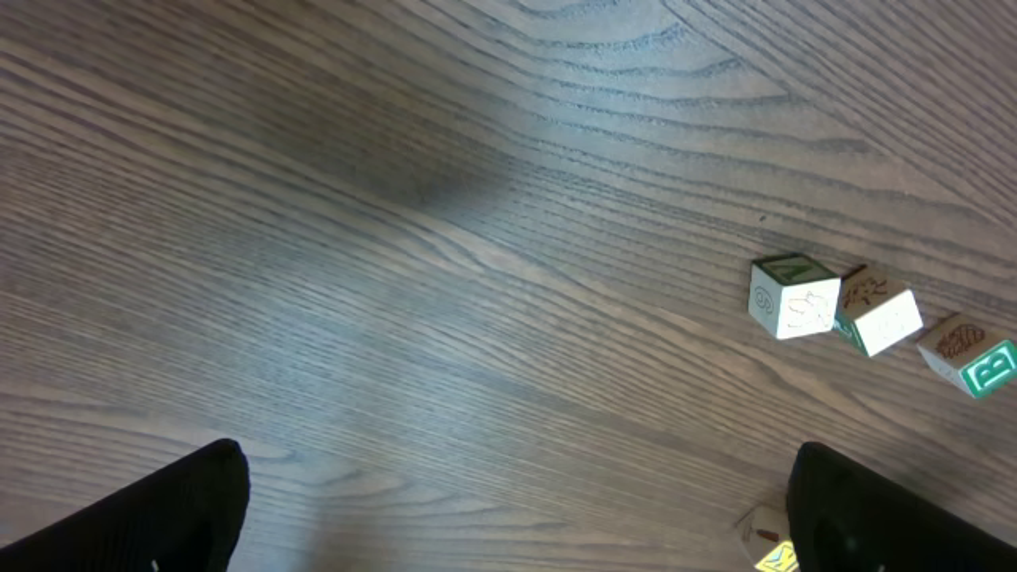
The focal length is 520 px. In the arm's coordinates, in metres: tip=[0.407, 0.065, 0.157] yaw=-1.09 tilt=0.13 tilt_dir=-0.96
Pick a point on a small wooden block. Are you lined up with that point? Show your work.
Small wooden block: pixel (877, 309)
Going straight down, the gripper lands at: (466, 212)
Gap right in the picture ≈ 0.204 m
Gap up in the picture ≈ -0.046 m
Picture right, in the arm's axes = (cos(yaw), sin(yaw)) = (cos(-1.09), sin(-1.09)) = (0.462, -0.887)
Picture up, in the arm's axes = (-sin(yaw), cos(yaw)) = (0.887, 0.462)
Move = gap right × picture right + gap up × picture up = 0.204 × (0.462, -0.887) + (-0.046) × (0.887, 0.462) = (0.053, -0.202) m
New position = tip + move = (0.407, 0.065) + (0.053, -0.202) = (0.460, -0.137) m
Length of the move = √(0.053² + (-0.202)²) = 0.209 m
Lined up (within 0.02 m)? 0.209 ≥ 0.02, so no
